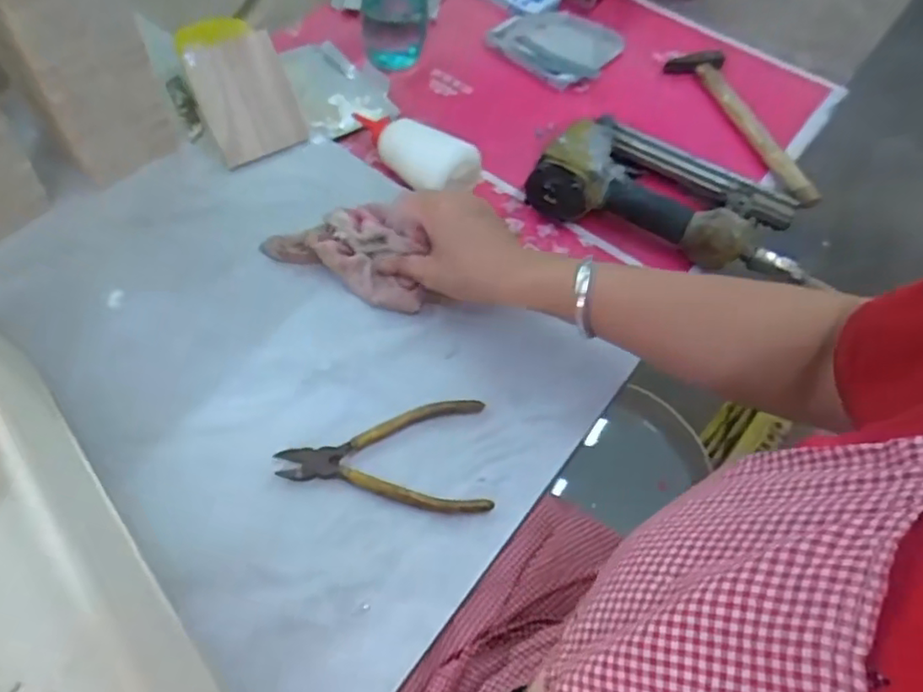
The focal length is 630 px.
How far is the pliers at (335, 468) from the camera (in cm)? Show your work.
Opposite edges: (275, 456), (493, 507)
True size across the view: about 16.4 cm
Size in the image = sqrt((493 - 275)^2 + (507 - 456)^2) = 224 px
Distance = focal length * true size / size in the image = 630 * 16.4 / 224 = 46.1 cm
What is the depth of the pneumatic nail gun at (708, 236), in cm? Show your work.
Opposite edges: (523, 188), (821, 283)
True size across the view: about 30.2 cm
Size in the image = sqrt((821 - 523)^2 + (283 - 188)^2) = 313 px
Distance = focal length * true size / size in the image = 630 * 30.2 / 313 = 60.8 cm
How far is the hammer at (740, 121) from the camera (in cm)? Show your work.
Opposite edges: (675, 55), (820, 197)
True size across the view: about 22.6 cm
Size in the image = sqrt((820 - 675)^2 + (197 - 55)^2) = 203 px
Distance = focal length * true size / size in the image = 630 * 22.6 / 203 = 70.1 cm
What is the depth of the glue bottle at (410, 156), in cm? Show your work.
Opposite edges: (354, 116), (481, 169)
True size across the view: about 13.9 cm
Size in the image = sqrt((481 - 354)^2 + (169 - 116)^2) = 138 px
Distance = focal length * true size / size in the image = 630 * 13.9 / 138 = 63.5 cm
